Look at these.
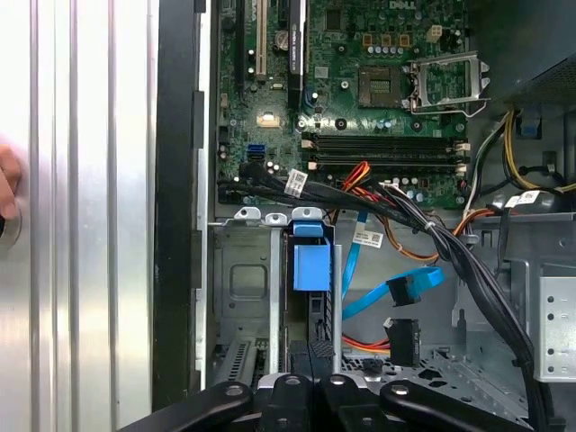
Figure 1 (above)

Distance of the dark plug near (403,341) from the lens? 18.7 centimetres
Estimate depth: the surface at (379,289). 25.3 centimetres
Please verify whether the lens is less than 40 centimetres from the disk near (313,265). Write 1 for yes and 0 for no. 1
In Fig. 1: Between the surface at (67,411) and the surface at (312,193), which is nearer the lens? the surface at (312,193)
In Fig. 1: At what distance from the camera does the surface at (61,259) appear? 36.1 centimetres
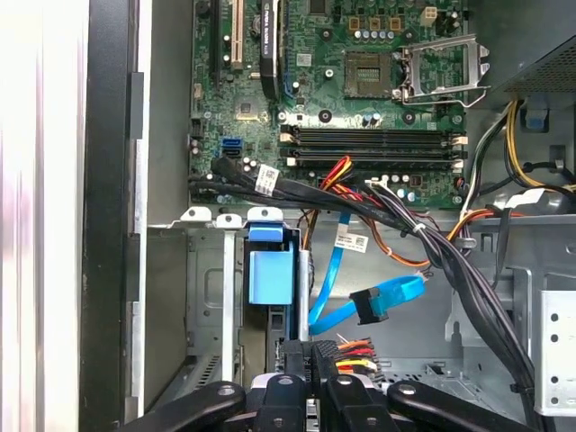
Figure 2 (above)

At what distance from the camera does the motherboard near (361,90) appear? 31.7 centimetres
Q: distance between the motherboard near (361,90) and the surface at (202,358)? 27.8 centimetres
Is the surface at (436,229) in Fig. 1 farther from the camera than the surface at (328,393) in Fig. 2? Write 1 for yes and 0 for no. 1
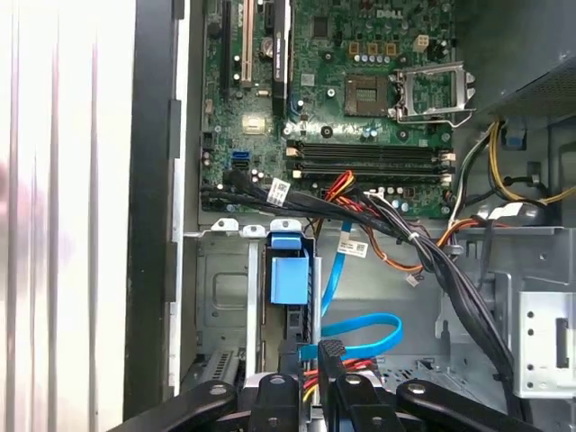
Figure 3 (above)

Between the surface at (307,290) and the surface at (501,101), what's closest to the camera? the surface at (307,290)
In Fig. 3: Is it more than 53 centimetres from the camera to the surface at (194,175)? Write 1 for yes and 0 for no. 0
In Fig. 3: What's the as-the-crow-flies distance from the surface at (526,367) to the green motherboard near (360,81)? 27.2 centimetres
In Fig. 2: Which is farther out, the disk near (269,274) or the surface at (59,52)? the surface at (59,52)
